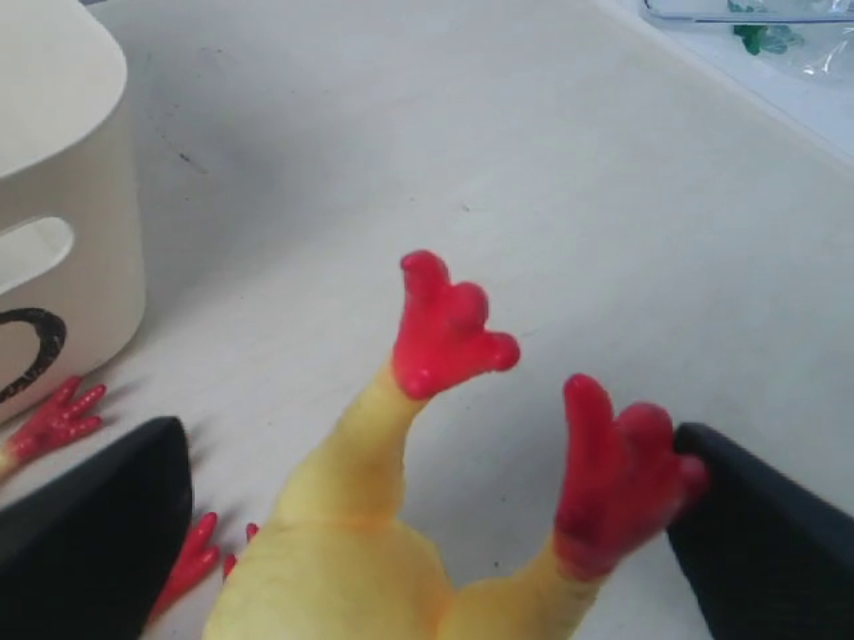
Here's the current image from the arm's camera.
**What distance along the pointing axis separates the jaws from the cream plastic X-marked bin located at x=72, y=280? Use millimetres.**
Approximately 142 millimetres.

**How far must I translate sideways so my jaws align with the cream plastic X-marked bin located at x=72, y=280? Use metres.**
Left: 0.139 metres.

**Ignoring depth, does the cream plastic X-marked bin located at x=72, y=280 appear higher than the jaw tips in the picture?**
Yes.

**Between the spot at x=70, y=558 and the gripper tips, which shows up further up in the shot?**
The gripper tips.

